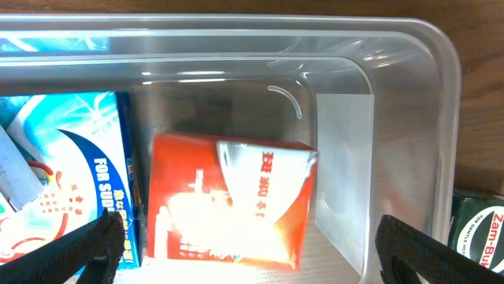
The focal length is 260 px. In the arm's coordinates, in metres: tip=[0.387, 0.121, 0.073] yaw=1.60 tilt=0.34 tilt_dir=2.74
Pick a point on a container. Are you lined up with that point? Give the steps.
Container: pixel (216, 79)
Spot straight below the gripper: (239, 201)
Offset right in the image ≈ -0.011 m
Offset up in the image ≈ 0.065 m
Image right, in the arm's axes = (cos(yaw), sin(yaw)) = (cos(1.60), sin(1.60)) = (-0.029, 1.000)
Image up, in the arm's axes = (-sin(yaw), cos(yaw)) = (-1.000, -0.029)
Move = offset right × image right + offset up × image up = -0.011 × (-0.029, 1.000) + 0.065 × (-1.000, -0.029) = (-0.065, -0.013) m
Goal = tip + move = (0.387, 0.121) + (-0.065, -0.013) = (0.322, 0.108) m
Distance to move = √((-0.065)² + (-0.013)²) = 0.066 m
Lined up (within 0.02 m)? 0.066 ≥ 0.02, so no
